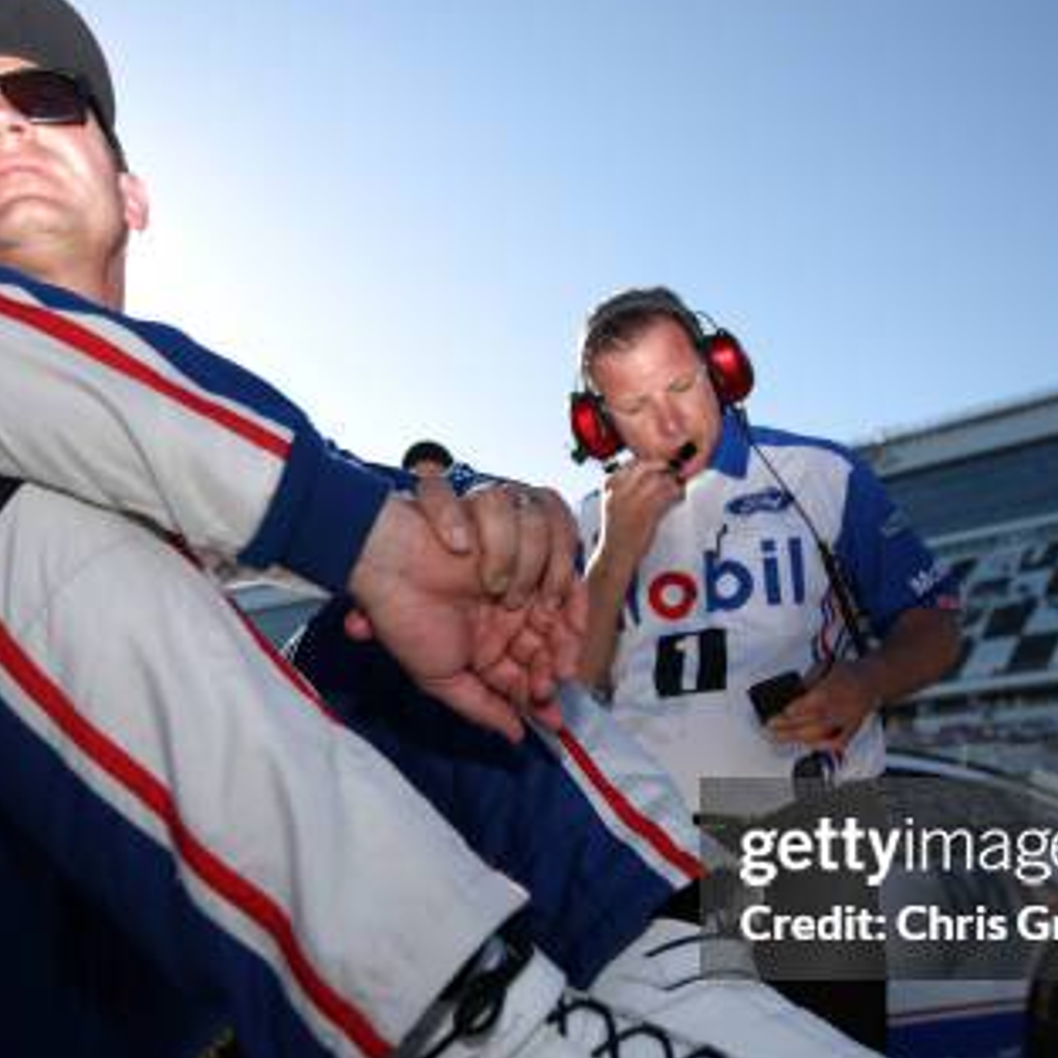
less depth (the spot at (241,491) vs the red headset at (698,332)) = the spot at (241,491)
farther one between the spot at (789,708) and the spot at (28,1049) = the spot at (789,708)
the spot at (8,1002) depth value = 95 centimetres
